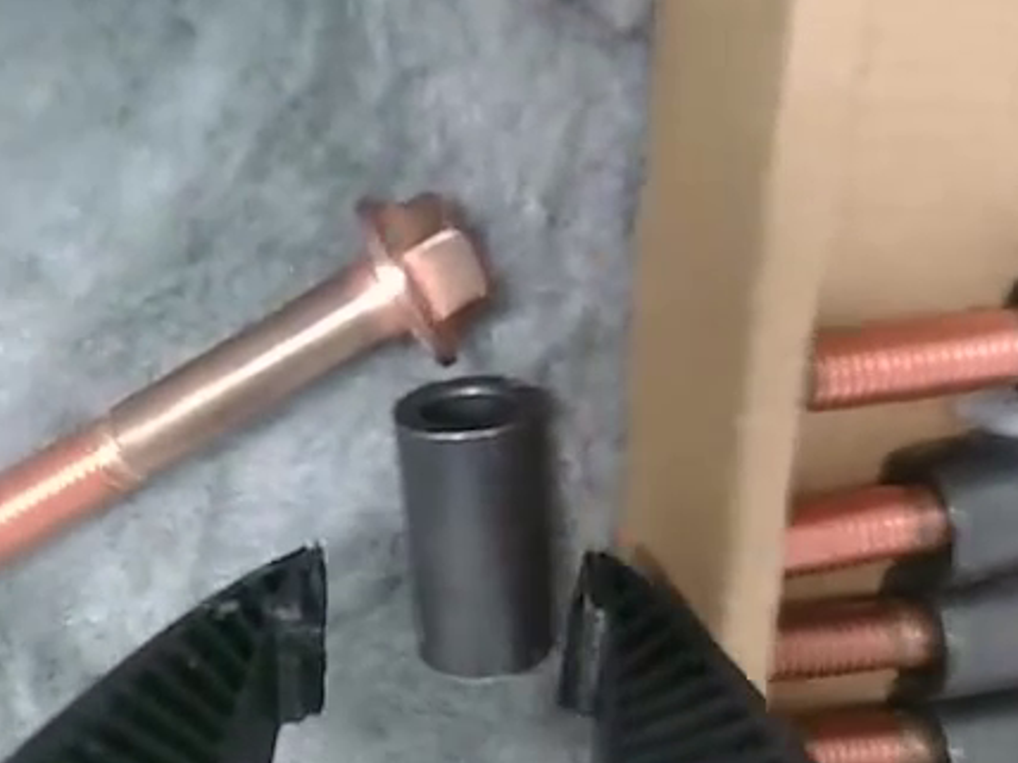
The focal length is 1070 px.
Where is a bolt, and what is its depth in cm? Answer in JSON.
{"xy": [203, 402], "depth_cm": 12.1}
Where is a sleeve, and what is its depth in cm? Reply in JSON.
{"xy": [476, 533], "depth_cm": 12.4}
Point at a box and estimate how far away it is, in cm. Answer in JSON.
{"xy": [714, 200], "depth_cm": 10.1}
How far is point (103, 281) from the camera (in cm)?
12.1
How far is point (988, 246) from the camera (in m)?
0.137
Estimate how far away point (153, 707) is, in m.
0.098
